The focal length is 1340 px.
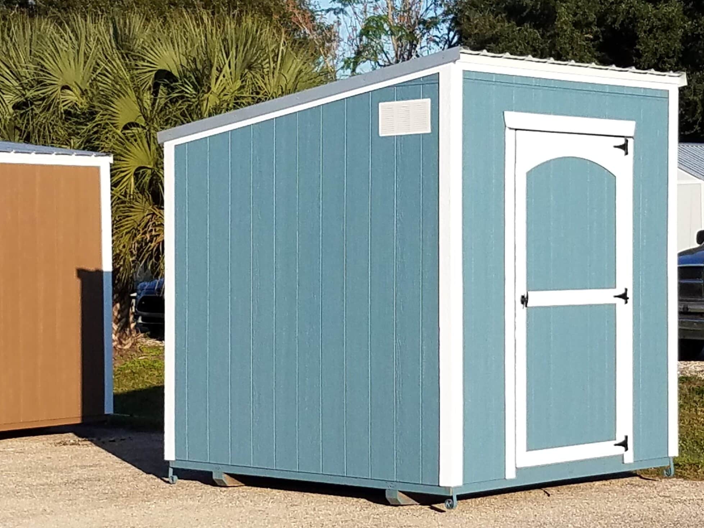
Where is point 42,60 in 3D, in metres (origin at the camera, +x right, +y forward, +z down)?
(-3.86, 16.77, -2.54)

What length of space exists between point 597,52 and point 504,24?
281 cm

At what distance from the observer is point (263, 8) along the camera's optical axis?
118 feet

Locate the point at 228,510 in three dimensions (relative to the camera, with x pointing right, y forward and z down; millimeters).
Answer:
(-738, 8003, 1467)

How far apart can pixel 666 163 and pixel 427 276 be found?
6.69ft

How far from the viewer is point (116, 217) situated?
52.9 feet

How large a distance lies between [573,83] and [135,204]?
897 centimetres

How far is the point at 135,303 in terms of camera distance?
19.1 meters

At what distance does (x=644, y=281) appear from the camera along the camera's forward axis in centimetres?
856

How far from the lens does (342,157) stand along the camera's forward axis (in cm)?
819

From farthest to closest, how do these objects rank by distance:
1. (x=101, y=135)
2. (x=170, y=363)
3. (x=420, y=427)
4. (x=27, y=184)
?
(x=101, y=135)
(x=27, y=184)
(x=170, y=363)
(x=420, y=427)

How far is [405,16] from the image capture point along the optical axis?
130 ft

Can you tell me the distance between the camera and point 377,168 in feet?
26.3

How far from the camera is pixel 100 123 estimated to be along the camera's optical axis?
16.3 m

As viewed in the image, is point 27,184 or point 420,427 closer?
point 420,427

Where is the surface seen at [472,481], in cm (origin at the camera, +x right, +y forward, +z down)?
(69, 768, 124)

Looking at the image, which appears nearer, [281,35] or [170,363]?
[170,363]

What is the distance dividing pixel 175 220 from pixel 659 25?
3075cm

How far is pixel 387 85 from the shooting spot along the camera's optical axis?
7.93m

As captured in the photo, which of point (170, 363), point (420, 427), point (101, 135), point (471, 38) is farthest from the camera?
point (471, 38)

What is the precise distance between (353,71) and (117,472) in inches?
1094

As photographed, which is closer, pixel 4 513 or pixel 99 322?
pixel 4 513

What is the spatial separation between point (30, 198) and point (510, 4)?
96.5 feet
